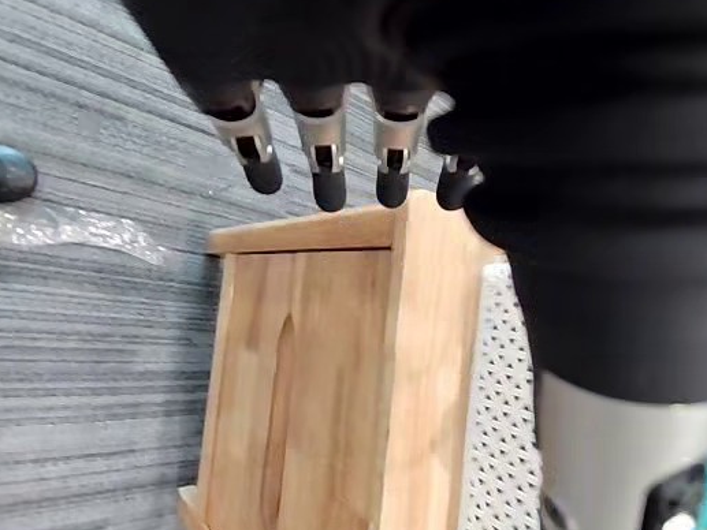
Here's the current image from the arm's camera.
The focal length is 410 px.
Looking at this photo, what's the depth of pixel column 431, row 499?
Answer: 0.330 m
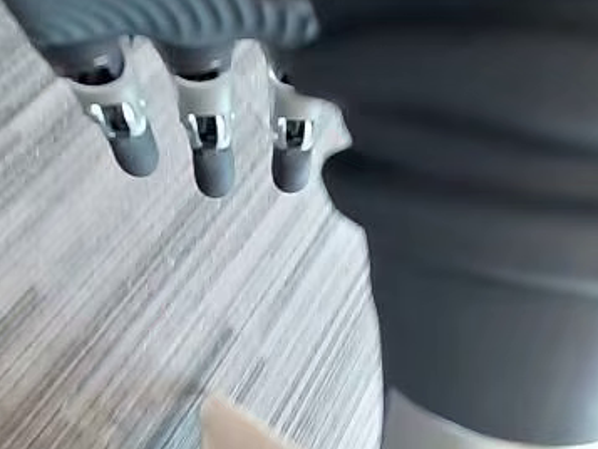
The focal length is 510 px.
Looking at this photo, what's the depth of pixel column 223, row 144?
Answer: 0.188 m
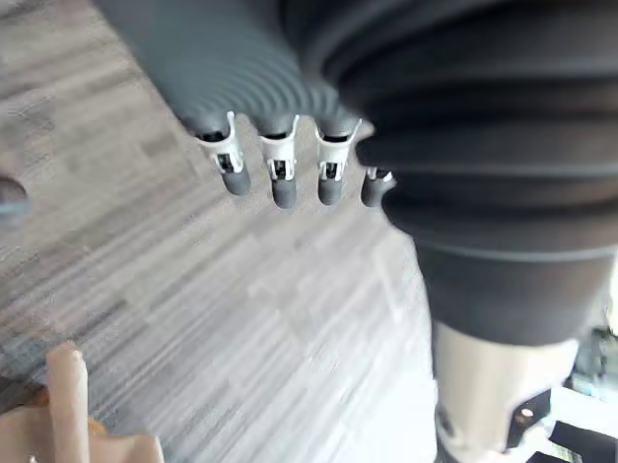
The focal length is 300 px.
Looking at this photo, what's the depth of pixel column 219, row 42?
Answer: 0.070 m
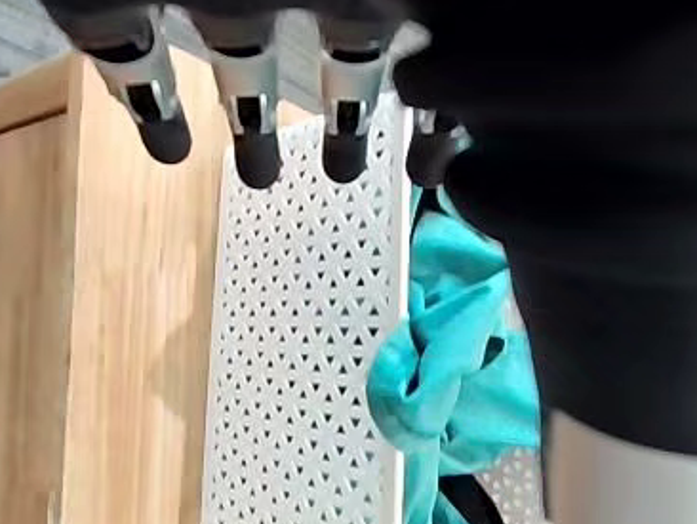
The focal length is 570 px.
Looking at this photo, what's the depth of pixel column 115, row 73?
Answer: 0.132 m
